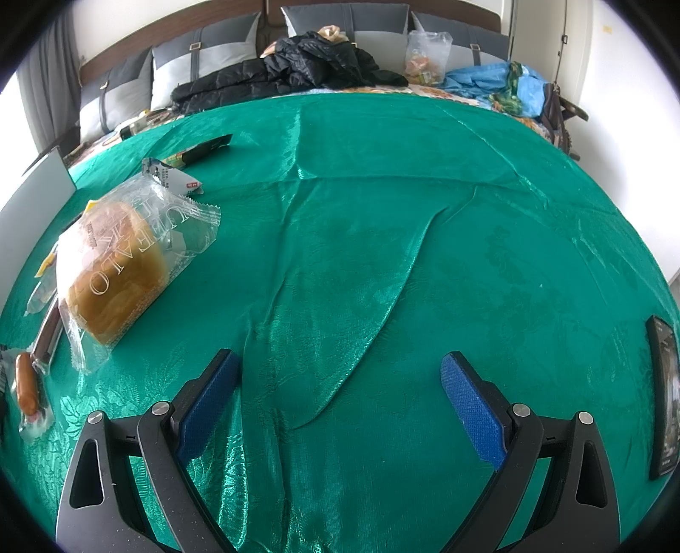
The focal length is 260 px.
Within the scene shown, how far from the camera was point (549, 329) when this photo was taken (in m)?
0.115

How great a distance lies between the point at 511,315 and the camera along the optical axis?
4.82 inches

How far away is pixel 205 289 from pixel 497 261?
17.9cm

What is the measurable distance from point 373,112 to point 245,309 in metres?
0.325

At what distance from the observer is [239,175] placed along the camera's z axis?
0.687ft

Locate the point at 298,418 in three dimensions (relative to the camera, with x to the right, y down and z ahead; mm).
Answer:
(-15, 56, 97)

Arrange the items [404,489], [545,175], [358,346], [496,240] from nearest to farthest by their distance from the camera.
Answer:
1. [404,489]
2. [358,346]
3. [496,240]
4. [545,175]

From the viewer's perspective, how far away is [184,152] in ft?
0.700

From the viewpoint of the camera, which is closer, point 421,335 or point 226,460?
point 226,460

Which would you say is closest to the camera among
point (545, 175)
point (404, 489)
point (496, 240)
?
point (404, 489)

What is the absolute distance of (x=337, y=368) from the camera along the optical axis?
11.1 cm

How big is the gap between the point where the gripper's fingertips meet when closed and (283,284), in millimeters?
47

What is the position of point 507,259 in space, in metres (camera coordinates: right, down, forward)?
(0.112, -0.015, 0.147)

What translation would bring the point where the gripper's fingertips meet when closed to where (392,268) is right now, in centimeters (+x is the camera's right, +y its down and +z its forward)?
(3.0, -4.4, 1.3)

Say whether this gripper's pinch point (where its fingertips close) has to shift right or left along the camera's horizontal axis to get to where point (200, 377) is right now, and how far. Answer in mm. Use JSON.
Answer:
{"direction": "left", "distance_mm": 52}

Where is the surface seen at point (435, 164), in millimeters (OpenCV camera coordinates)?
(93, -110, 216)

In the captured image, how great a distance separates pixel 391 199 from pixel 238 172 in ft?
0.455

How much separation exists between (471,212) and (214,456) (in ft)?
0.711

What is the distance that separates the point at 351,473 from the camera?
0.083 meters

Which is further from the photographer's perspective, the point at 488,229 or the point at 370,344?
the point at 488,229

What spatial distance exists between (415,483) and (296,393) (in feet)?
0.211

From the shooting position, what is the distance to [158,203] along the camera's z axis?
0.116m

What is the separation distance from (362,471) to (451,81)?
126.4cm

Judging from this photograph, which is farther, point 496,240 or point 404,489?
point 496,240

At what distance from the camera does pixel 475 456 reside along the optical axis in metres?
0.083

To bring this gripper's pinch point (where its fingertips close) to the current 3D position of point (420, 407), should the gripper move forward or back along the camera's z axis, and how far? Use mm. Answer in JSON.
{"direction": "back", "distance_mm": 30}

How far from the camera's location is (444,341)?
0.382 feet
